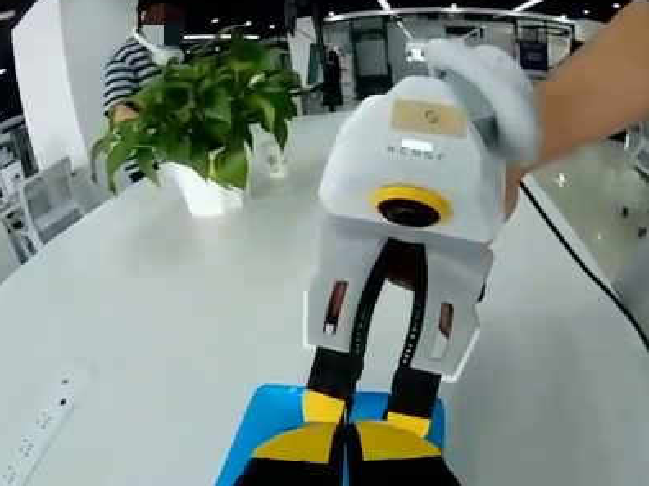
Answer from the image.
How much further from the camera does point 140,105 appear to be than point 402,252?
A: 35cm
B: 67cm
=> A
Please report the distance between the lens and point 128,372.
A: 11cm
B: 51cm
C: 31cm
D: 18cm
=> C
Which has the larger distance to the camera, point 407,49 or point 243,387?
A: point 243,387
B: point 407,49
=> B
Depth estimate for point 597,177, please.
A: 142cm
B: 266cm
=> B
Give the depth of point 394,148 relative to the camera.
A: 48cm
B: 5cm
C: 22cm
D: 11cm
=> D
How much distance lies between point 140,105 and point 128,372, point to point?
A: 45cm
B: 87cm
=> A
What distance separates point 407,49 from point 597,177?
A: 409cm
B: 290cm
C: 813cm
D: 577cm
=> A
